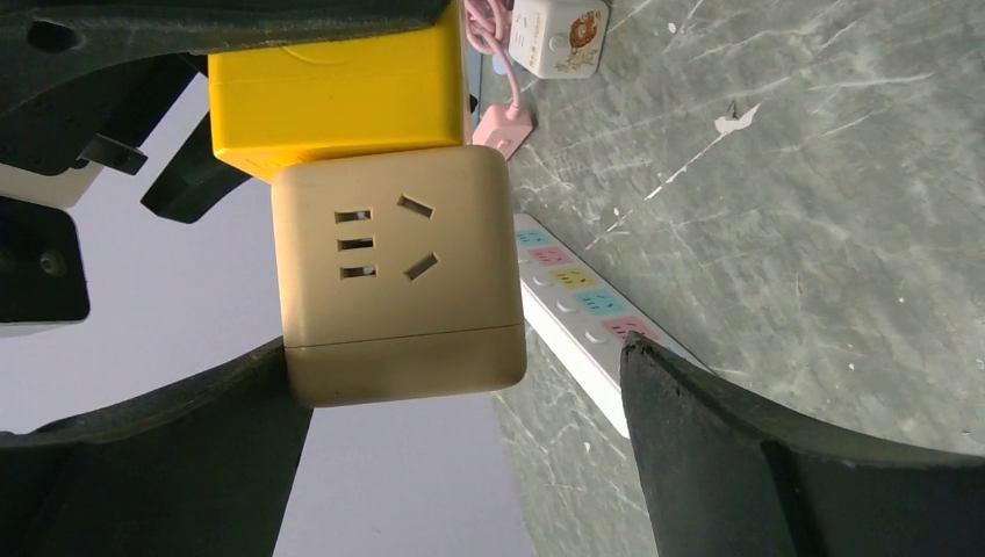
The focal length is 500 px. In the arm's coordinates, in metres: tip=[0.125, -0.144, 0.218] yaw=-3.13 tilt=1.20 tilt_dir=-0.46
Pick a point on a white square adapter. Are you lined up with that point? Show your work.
White square adapter: at (398, 273)
Going straight down, the gripper lands at: (908, 244)
Gap right in the picture: about 0.016 m (measured in the arm's xy plane; from this camera angle, the point appears left of the landing spot)
Gap up in the picture: about 0.033 m (measured in the arm's xy plane; from this camera angle, the point appears below the landing spot)
Picture right, in the arm's axes = (cos(yaw), sin(yaw)) = (cos(-3.13), sin(-3.13)) = (-1.000, -0.012)
Picture up, in the arm's axes = (-sin(yaw), cos(yaw)) = (0.012, -1.000)
Move = gap right * picture right + gap up * picture up = 0.016 * (-1.000, -0.012) + 0.033 * (0.012, -1.000) = (-0.016, -0.033) m
New position = tip + move = (0.125, -0.144) + (-0.016, -0.033) = (0.109, -0.177) m
Distance to move = sqrt((-0.016)^2 + (-0.033)^2) = 0.037 m
Lined up (within 0.02 m)? 0.037 >= 0.02, so no
